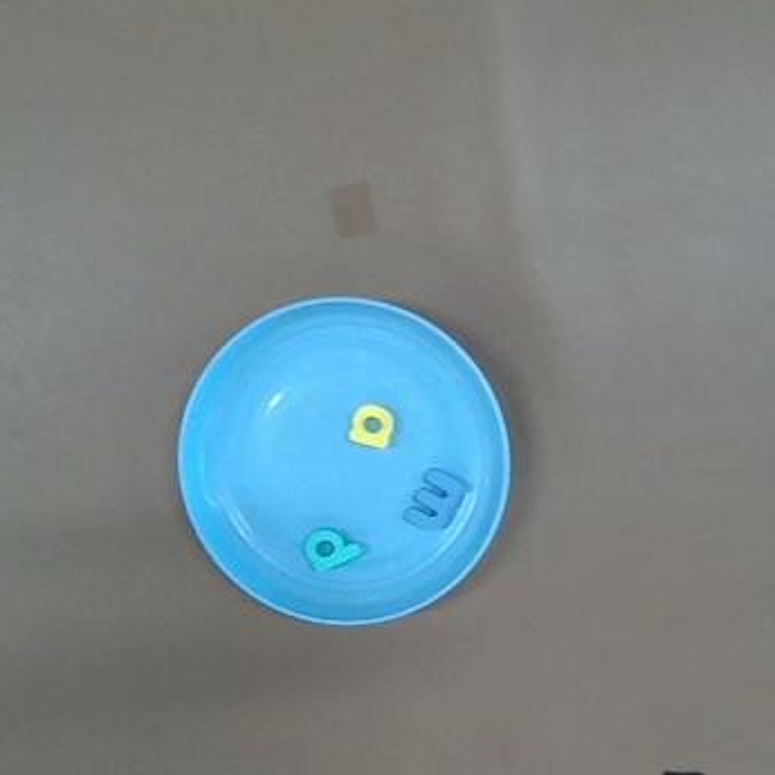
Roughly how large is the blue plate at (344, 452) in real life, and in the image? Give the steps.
True size ≈ 19.7 cm
Edges: (178, 461), (508, 461)
Apparent size = 508 − 178 = 330 px
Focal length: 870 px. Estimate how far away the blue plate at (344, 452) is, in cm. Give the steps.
Depth = focal length × true size ÷ apparent size = 870 × 19.7 ÷ 330 = 51.9 cm
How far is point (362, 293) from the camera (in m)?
0.529
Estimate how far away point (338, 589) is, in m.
0.545
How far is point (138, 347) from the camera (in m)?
0.534
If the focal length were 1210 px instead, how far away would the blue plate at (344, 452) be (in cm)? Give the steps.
Depth = focal length × true size ÷ apparent size = 1210 × 19.7 ÷ 330 = 72.2 cm
